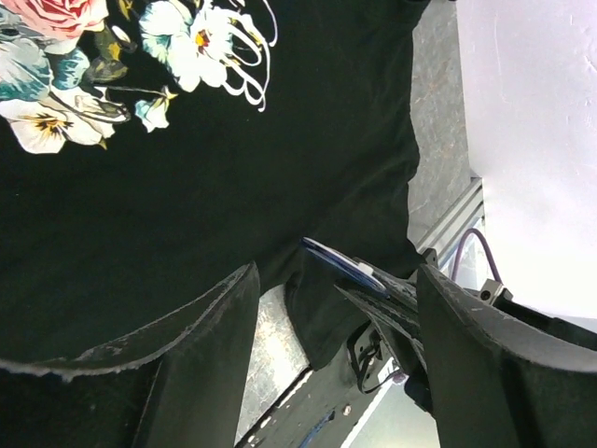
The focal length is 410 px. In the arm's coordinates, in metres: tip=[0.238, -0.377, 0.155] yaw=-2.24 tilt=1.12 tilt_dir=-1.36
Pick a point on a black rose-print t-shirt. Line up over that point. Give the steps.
Black rose-print t-shirt: at (170, 130)
Where the gripper would land: (147, 242)
Offset right in the picture ~ 0.016 m
Offset up in the picture ~ 0.065 m
Picture right, in the arm's axes = (cos(yaw), sin(yaw)) = (cos(-2.24), sin(-2.24)) = (-0.620, -0.784)
Picture up, in the arm's axes = (-sin(yaw), cos(yaw)) = (0.784, -0.620)
Move = offset right * picture right + offset up * picture up = 0.016 * (-0.620, -0.784) + 0.065 * (0.784, -0.620) = (0.041, -0.053) m
Target = tip + move = (0.238, -0.377) + (0.041, -0.053) = (0.279, -0.430) m
Length of the move = sqrt(0.041**2 + (-0.053)**2) = 0.067 m
Lined up before the move (within 0.02 m)? 0.067 >= 0.02, so no
